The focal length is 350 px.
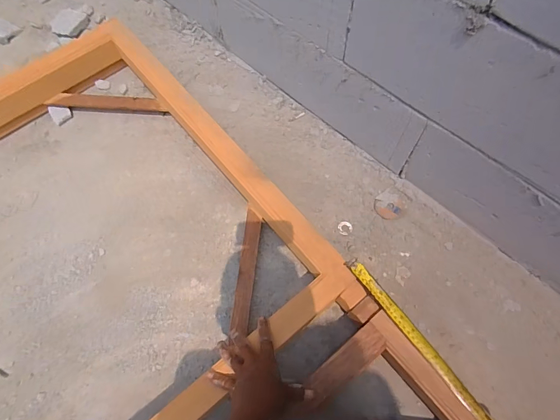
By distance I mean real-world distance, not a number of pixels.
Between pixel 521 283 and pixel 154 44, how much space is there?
1.094 m

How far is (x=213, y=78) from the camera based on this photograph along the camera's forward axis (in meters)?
0.958

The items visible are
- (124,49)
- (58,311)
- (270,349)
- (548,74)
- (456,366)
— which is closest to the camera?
(548,74)

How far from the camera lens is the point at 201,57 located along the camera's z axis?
3.245 feet

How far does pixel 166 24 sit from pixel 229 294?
821 millimetres

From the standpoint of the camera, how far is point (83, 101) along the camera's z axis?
889 millimetres

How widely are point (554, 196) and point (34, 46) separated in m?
1.341

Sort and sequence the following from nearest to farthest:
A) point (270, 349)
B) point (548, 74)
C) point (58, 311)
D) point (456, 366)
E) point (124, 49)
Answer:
point (548, 74), point (270, 349), point (456, 366), point (58, 311), point (124, 49)

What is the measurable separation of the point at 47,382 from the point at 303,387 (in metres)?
0.508

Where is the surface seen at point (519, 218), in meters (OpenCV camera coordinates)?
(0.432, 0.016, 0.634)

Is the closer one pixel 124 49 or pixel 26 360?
pixel 26 360

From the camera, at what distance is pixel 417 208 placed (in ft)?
2.562

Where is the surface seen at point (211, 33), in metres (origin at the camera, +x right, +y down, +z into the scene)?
(-0.196, -0.504, 1.000)

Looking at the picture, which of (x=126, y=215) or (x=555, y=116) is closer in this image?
(x=555, y=116)

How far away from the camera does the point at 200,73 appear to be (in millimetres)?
964

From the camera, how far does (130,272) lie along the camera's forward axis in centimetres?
74.9

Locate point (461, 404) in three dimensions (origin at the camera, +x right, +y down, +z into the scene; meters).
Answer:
(0.277, 0.297, 0.536)

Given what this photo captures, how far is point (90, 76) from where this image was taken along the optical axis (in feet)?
3.095

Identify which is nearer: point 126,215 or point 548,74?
point 548,74

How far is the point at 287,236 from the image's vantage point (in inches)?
26.69

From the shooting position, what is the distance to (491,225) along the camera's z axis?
0.705m

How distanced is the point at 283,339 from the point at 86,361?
15.96 inches

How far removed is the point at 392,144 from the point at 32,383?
86.8 centimetres
